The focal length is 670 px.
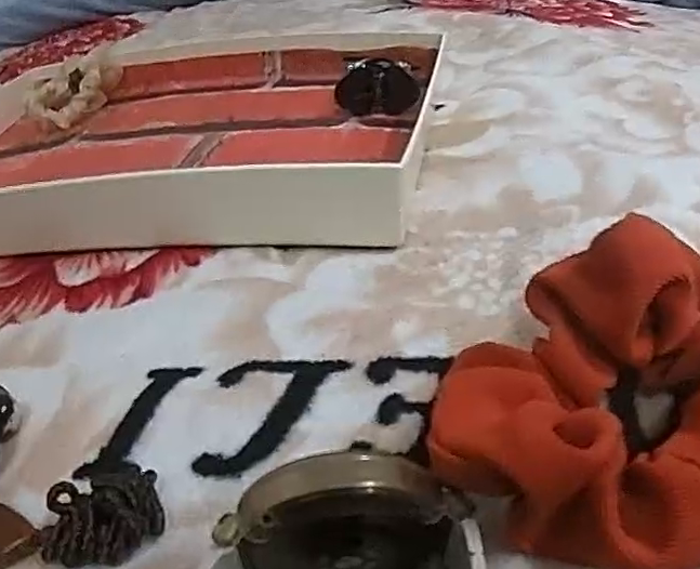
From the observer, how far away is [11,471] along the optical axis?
175 millimetres

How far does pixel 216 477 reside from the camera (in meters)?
0.16

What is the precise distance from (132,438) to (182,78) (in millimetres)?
360

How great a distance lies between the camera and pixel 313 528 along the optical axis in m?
0.12

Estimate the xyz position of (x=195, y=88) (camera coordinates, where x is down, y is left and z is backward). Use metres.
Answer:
(-0.146, 0.118, -0.468)

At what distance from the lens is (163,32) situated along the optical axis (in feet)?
2.28

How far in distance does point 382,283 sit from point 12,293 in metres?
0.16

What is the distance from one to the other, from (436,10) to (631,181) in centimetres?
44.1

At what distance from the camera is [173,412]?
0.19 m

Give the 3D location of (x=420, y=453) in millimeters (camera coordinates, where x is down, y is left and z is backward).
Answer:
(42, -17, -162)

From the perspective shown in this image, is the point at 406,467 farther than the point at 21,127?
No

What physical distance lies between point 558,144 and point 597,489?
244 mm

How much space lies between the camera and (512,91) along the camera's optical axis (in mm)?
401

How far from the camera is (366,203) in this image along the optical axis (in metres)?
0.25

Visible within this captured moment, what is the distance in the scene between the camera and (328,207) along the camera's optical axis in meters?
0.25

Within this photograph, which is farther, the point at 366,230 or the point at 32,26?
the point at 32,26

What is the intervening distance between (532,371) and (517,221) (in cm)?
12.8

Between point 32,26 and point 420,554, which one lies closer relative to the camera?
point 420,554

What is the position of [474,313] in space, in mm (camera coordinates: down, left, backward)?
(9, -40, -213)

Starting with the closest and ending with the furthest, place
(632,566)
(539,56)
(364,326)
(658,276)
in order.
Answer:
(632,566), (658,276), (364,326), (539,56)

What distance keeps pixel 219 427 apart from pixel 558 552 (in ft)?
0.33

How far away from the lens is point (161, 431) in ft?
0.60

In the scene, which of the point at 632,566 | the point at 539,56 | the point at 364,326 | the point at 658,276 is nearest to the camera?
the point at 632,566
